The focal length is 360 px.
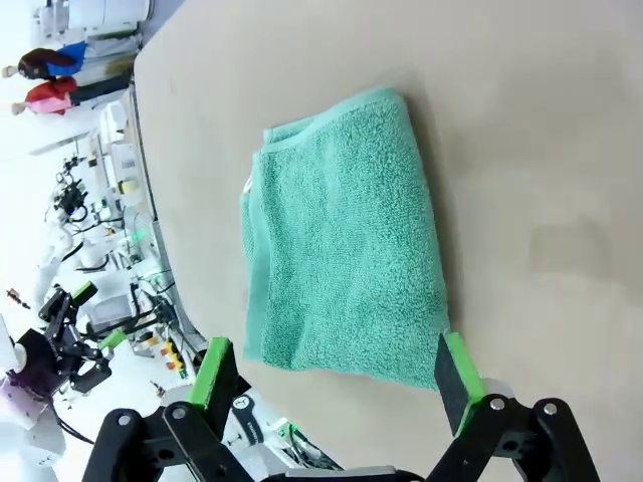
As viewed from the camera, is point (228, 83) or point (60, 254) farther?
point (60, 254)

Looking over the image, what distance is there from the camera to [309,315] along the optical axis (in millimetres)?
281

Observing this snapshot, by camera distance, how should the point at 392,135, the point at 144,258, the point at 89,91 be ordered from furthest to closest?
the point at 89,91, the point at 144,258, the point at 392,135

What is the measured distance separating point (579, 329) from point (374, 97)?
16.1cm

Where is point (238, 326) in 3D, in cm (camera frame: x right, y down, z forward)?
(-12.6, 11.9, 52.6)

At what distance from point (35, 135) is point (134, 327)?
3308 millimetres

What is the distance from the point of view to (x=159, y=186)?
64.9cm

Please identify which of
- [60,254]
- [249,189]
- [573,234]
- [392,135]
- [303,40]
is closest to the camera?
[573,234]

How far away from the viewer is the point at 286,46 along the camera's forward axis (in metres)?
0.250

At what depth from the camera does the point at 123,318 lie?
213.7 cm

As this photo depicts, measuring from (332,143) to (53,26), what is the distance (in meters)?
4.959

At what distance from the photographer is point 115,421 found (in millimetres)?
82

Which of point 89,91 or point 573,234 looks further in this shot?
point 89,91

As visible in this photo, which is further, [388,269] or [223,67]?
[223,67]

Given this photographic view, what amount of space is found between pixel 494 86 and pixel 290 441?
2.730 ft

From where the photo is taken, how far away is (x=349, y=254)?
0.756 ft

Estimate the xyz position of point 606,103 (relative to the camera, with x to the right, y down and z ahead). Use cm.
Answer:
(11.7, -5.9, 10.9)

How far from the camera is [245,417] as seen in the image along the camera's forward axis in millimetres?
726

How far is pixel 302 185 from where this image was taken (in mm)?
256

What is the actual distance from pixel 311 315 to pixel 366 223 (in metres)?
0.103

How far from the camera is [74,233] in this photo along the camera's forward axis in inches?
59.72

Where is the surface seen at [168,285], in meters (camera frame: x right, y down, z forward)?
(-0.747, 0.186, 1.644)

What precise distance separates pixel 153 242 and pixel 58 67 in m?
3.079
